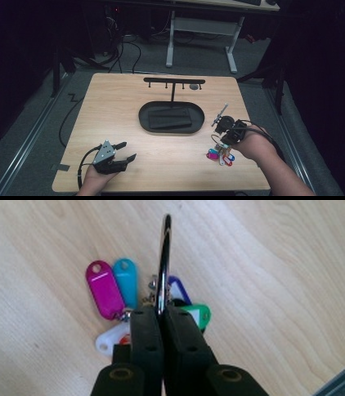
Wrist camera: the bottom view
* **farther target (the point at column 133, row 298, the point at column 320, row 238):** The point at column 320, row 238.
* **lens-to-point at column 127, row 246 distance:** 228 mm.
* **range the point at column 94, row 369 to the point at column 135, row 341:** 166 mm.
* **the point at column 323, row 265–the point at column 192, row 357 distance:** 247 mm.
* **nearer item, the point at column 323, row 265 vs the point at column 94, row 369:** The point at column 94, row 369.
